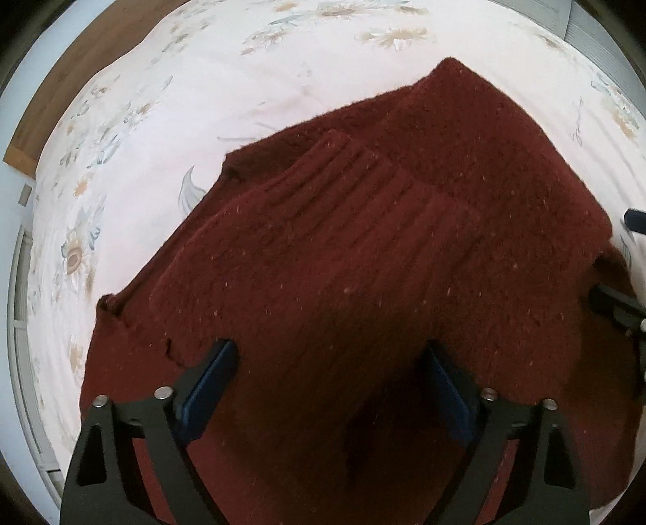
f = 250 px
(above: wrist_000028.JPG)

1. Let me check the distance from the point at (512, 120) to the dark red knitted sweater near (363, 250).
~12.1 cm
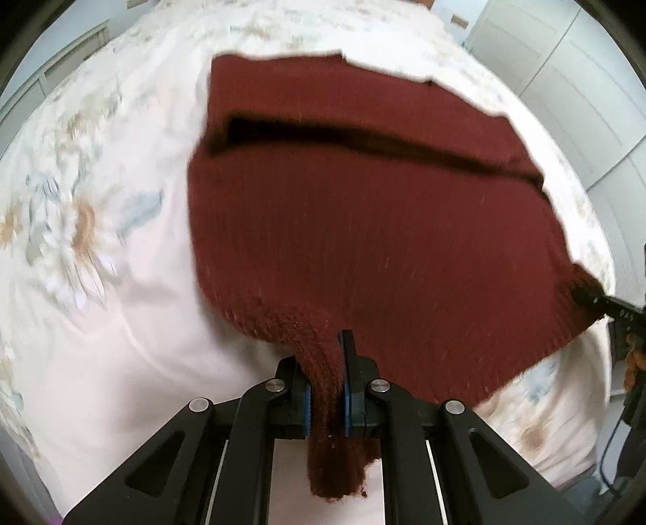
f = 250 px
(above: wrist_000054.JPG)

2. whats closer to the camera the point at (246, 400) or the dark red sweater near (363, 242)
the point at (246, 400)
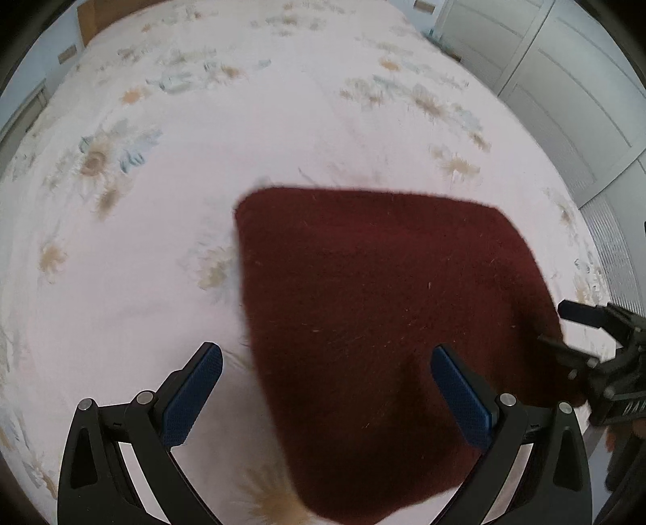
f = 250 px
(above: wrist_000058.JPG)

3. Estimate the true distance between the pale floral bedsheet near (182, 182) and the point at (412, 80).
~49.2 cm
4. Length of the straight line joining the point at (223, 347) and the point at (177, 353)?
~4.1 cm
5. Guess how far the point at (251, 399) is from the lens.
~16.4 cm
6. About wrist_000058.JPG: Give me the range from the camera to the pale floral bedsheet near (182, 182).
~21.8 cm
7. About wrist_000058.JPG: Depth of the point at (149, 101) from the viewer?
~27.2 cm
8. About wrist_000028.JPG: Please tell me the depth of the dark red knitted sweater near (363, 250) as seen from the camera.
~10.4 cm
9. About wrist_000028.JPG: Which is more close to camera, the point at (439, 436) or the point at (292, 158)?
the point at (439, 436)
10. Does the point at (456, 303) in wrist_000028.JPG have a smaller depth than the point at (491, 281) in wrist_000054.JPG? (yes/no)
yes
